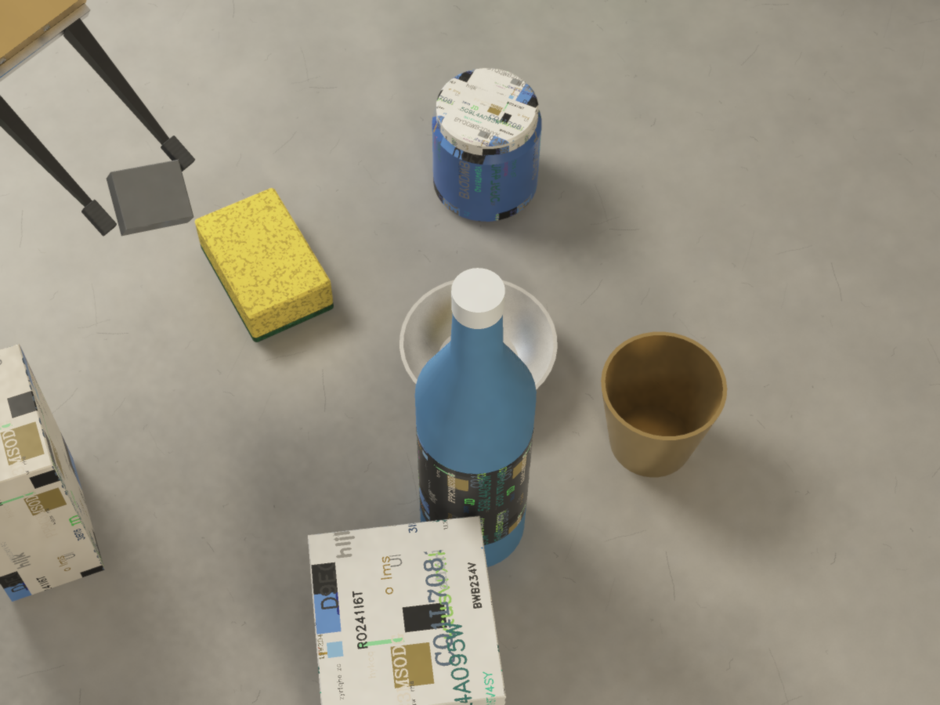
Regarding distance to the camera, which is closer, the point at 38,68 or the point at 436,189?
the point at 436,189

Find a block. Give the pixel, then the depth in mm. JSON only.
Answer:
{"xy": [150, 197], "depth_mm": 913}

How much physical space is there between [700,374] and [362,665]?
1.098 feet

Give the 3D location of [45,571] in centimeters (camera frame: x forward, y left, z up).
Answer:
(103.5, 29.5, -15.2)

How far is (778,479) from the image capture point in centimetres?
111.0

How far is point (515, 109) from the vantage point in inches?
45.90

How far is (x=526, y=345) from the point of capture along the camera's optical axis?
3.802 feet

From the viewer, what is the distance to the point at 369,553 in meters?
0.968

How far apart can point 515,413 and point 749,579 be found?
0.266m

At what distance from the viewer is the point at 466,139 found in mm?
1150

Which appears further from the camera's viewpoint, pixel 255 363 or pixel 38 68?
pixel 38 68

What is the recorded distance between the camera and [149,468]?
1.110m

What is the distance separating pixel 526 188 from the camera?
121.1cm

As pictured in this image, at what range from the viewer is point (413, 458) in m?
1.116

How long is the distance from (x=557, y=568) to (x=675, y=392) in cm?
16.2

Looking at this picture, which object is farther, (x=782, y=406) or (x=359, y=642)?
(x=782, y=406)

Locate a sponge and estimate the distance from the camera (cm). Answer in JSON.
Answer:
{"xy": [265, 265], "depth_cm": 116.2}

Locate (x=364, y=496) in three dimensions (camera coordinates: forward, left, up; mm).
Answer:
(1099, 78, -106)

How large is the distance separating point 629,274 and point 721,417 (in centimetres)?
14.7
